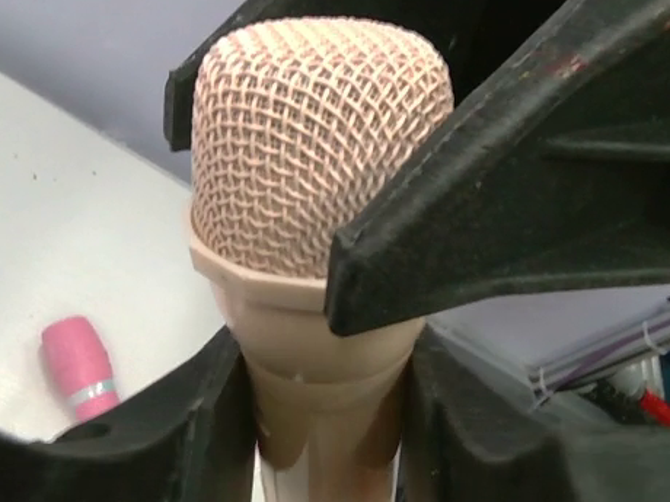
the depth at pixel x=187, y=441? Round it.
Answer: 7 centimetres
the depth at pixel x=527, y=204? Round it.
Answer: 8 centimetres
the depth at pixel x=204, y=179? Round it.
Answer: 8 centimetres
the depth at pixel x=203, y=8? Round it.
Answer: 53 centimetres
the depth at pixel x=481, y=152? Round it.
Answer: 7 centimetres
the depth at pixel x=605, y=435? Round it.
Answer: 3 centimetres
